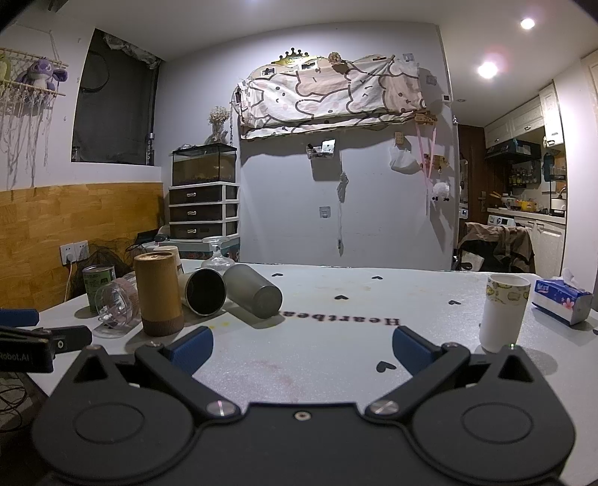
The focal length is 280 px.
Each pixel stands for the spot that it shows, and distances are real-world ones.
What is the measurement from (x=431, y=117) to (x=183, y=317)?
50.51 inches

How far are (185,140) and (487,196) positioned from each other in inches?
128.90

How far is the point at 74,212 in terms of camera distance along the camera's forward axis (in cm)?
91.3

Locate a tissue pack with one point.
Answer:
[561,301]

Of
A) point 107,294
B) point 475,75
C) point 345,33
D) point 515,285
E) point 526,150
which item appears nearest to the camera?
point 515,285

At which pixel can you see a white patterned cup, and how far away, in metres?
(503, 312), 0.274 metres

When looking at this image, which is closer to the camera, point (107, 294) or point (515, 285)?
point (515, 285)

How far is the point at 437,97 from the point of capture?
1071mm

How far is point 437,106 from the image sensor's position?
1082 mm

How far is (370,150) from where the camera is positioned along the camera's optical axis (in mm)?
1224

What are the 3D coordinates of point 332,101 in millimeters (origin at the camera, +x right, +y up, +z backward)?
(133, 759, -1180)

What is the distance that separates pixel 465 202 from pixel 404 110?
2.383 metres

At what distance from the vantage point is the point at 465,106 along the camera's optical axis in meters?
2.177

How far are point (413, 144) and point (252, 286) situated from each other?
110.6 cm

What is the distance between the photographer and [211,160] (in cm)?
123.8

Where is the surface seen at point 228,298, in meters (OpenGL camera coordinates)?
(-0.139, -0.070, -0.492)

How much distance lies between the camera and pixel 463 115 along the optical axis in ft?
8.008

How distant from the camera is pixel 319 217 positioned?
4.450 feet
